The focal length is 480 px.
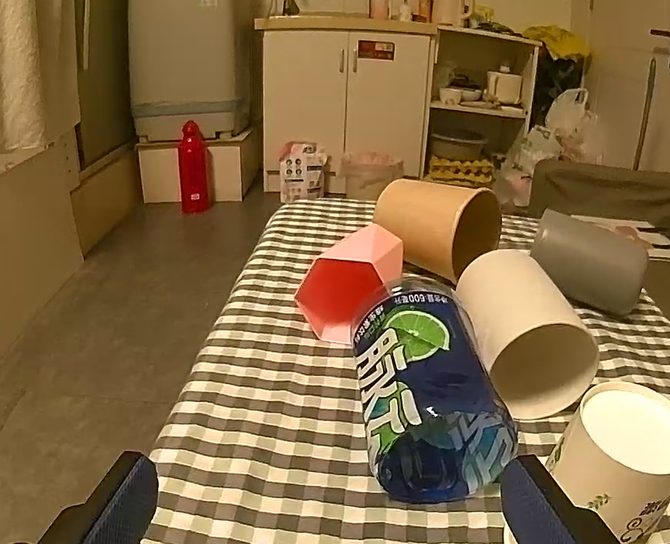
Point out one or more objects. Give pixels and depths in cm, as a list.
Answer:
- blue drink bottle [424,396]: 18.9 cm

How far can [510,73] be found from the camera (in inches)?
80.57

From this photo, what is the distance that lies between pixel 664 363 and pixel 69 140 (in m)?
1.702

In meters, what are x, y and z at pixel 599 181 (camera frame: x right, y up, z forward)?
(0.715, 0.264, 1.147)

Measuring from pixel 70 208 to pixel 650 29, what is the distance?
2259mm

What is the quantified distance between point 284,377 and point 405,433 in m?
0.124

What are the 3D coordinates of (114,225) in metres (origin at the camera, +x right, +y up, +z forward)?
(-0.908, 0.213, 1.828)

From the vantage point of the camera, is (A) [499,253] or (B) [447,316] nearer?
(B) [447,316]

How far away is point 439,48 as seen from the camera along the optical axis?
204.7 cm

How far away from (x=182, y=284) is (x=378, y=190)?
0.851 metres

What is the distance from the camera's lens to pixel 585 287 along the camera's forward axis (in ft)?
1.205

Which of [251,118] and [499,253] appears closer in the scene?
[499,253]

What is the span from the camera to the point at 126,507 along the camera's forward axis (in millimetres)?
82

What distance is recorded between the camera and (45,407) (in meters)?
0.910

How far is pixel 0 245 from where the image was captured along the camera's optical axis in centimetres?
106.0

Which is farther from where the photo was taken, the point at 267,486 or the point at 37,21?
the point at 37,21

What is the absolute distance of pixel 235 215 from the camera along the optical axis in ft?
6.316

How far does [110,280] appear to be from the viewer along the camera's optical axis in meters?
1.425
